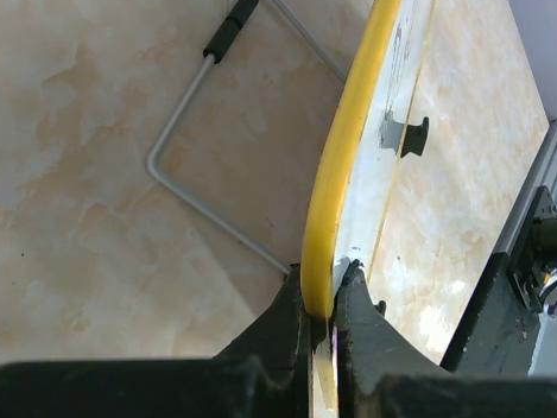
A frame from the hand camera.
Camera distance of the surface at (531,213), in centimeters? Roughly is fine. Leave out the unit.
55
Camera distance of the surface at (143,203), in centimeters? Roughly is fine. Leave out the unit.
22
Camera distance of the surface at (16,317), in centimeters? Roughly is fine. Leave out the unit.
18
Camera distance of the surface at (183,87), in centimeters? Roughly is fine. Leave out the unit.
24
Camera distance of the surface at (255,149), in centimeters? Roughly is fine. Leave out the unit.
27
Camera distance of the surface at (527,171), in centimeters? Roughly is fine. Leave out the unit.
60
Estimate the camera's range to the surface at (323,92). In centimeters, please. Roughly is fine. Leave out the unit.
32
